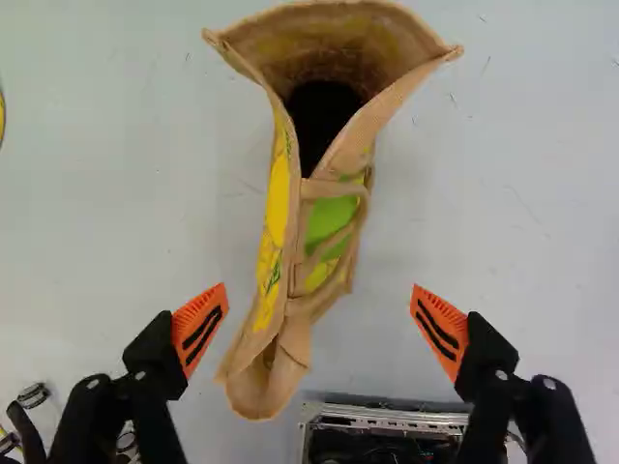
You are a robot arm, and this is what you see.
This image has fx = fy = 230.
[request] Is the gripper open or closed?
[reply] The gripper is open.
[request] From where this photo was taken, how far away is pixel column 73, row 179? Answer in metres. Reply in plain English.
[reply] I'd say 0.562 metres.
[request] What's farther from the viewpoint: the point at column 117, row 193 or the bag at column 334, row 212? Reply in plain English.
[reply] My answer is the point at column 117, row 193.
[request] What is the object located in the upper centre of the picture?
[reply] A tan fabric bag.
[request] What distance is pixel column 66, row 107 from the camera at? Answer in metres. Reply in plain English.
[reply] Its depth is about 0.521 metres.
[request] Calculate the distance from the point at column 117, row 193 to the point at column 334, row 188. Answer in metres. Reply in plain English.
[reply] Somewhere around 0.606 metres.
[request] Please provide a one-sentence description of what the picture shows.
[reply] A tan fabric bag with yellow and green printing stands on a pale, scratched surface between the two orange-tipped fingers of a gripper, with part of a metal-framed device visible at the bottom.
